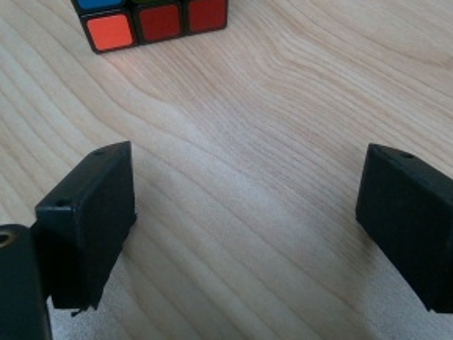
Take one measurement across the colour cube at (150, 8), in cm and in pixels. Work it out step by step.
Actual size ≈ 5.4 cm
Opposite edges: (76, 8), (226, 8)
Size in the image = 226 − 76 = 150 px
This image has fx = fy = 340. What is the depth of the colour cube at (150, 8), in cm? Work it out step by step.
Distance = focal length × actual size ÷ size in the image = 340 × 5.4 ÷ 150 = 12.2 cm
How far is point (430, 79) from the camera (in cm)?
12.9
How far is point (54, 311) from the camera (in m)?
0.09
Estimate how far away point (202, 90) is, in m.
0.13
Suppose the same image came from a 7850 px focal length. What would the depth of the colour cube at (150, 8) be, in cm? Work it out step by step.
Distance = focal length × actual size ÷ size in the image = 7850 × 5.4 ÷ 150 = 282.6 cm
